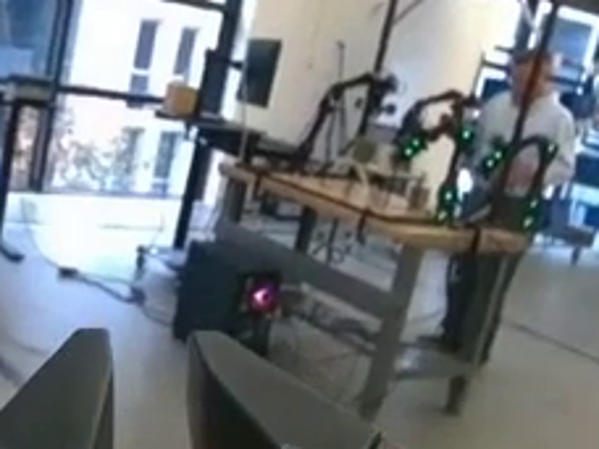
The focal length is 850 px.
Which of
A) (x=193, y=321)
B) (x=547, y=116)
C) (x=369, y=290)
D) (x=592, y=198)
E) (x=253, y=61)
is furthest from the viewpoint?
(x=592, y=198)

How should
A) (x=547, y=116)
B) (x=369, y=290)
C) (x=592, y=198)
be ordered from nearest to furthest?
1. (x=369, y=290)
2. (x=547, y=116)
3. (x=592, y=198)

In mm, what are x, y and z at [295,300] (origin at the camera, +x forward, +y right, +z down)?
(4145, -36, 356)

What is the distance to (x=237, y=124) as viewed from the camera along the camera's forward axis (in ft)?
15.96

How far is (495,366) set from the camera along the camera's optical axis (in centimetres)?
492.4

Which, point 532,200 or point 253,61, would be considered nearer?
point 532,200

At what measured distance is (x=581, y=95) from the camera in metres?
6.24

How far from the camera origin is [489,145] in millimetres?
4224

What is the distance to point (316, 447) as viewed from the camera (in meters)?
0.08

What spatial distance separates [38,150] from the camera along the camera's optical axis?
520.6cm

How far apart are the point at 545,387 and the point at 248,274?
70.79 inches

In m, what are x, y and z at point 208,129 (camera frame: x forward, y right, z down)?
(4.923, -0.526, -0.542)

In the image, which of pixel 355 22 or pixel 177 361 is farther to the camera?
pixel 355 22

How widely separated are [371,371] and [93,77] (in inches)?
108.95

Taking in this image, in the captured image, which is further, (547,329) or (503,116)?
(547,329)

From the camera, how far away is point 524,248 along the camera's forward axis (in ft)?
13.77

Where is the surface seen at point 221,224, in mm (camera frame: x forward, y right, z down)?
(4329, -397, -1)

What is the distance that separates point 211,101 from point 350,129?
99.9 centimetres

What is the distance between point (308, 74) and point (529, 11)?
1213 millimetres

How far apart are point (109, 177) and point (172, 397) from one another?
2.34 metres

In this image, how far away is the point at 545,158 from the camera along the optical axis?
4316mm

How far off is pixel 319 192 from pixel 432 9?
1.35m

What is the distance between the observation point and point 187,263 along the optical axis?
417.0cm
